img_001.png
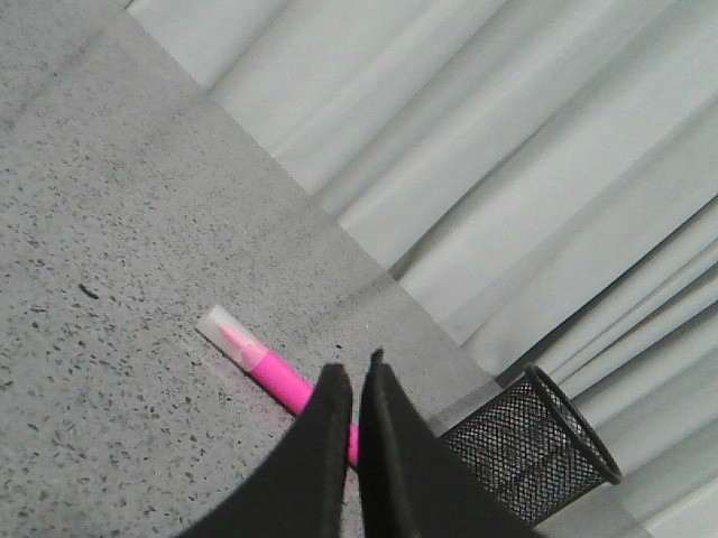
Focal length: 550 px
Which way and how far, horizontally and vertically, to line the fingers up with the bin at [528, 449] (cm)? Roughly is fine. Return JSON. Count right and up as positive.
{"right_cm": 11, "up_cm": -16}
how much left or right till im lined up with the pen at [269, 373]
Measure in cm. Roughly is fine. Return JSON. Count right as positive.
{"right_cm": -4}
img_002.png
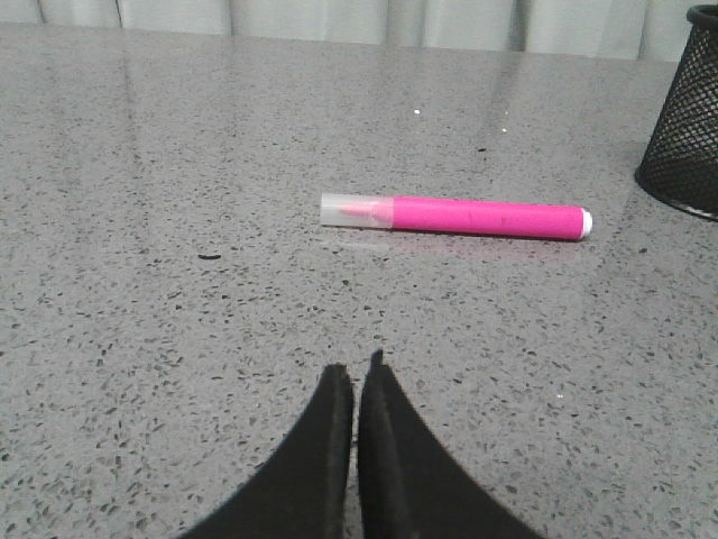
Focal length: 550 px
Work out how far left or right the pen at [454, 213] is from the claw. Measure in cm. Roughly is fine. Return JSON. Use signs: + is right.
{"right_cm": 5}
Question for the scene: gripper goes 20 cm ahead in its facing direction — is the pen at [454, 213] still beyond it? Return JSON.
{"value": false}
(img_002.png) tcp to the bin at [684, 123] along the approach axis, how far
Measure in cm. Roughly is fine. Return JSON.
{"value_cm": 20}
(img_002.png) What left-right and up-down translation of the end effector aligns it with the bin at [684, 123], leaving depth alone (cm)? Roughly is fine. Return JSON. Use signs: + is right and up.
{"right_cm": 17, "up_cm": 3}
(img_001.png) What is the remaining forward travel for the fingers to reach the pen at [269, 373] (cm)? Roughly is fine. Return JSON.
{"value_cm": 14}
